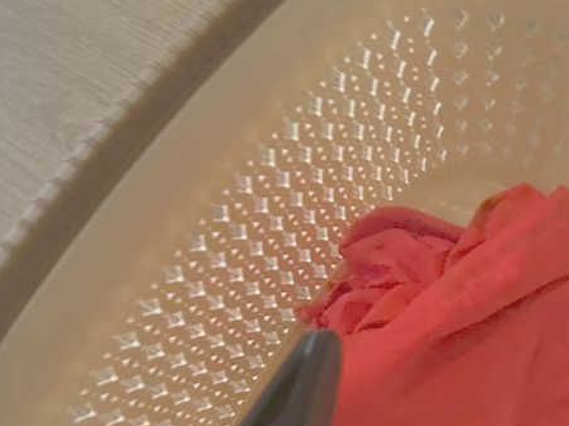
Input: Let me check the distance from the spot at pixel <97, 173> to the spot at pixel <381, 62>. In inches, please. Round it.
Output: 4in.
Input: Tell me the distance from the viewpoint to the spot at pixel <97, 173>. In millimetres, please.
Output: 173mm.
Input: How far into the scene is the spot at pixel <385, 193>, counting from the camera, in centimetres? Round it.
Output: 27cm.
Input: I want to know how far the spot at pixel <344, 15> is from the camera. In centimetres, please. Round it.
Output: 20cm.
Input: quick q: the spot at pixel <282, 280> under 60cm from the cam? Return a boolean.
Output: True
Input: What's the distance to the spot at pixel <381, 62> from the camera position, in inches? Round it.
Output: 9in.
